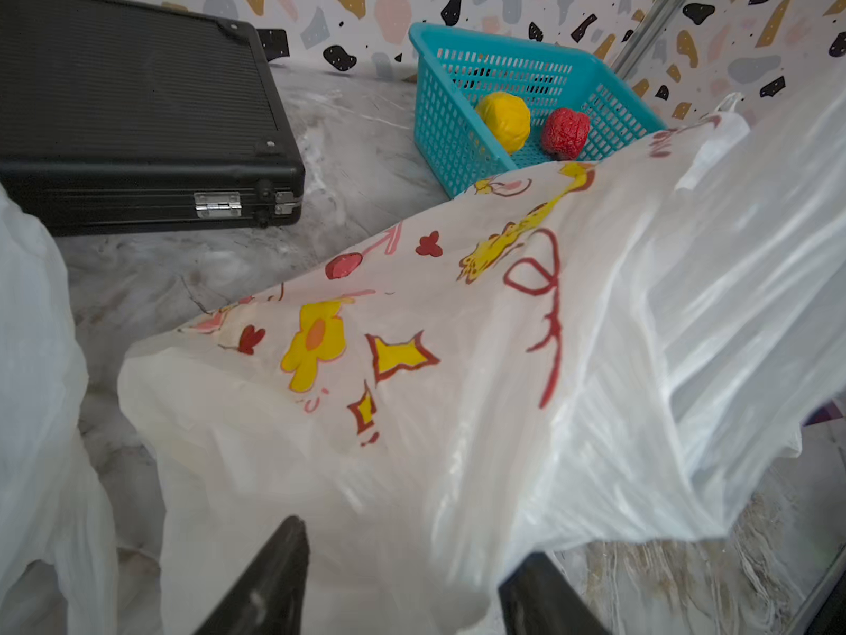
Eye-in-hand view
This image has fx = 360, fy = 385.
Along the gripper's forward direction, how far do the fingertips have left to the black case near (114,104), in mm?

The black case near (114,104) is 229 millimeters ahead.

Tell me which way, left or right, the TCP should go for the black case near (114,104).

My answer: left.

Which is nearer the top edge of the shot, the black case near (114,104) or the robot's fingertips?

The black case near (114,104) is closer to the top edge than the robot's fingertips.

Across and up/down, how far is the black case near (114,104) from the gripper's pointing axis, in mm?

You'd move 203 millimeters left and 108 millimeters up.

